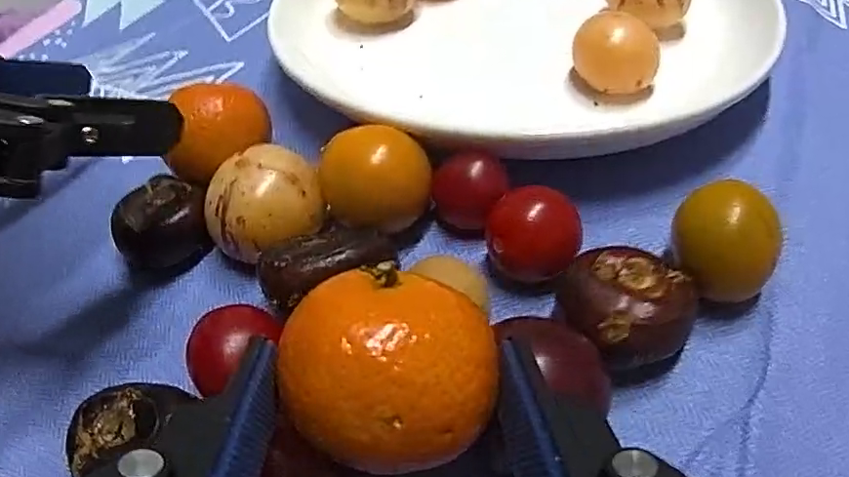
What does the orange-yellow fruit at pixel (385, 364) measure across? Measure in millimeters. 45 millimeters
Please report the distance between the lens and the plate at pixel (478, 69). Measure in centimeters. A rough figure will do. 27 centimeters
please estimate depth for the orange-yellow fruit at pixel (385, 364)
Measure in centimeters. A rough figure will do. 11 centimeters
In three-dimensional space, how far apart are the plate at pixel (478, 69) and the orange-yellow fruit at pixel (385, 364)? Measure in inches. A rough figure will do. 8 inches
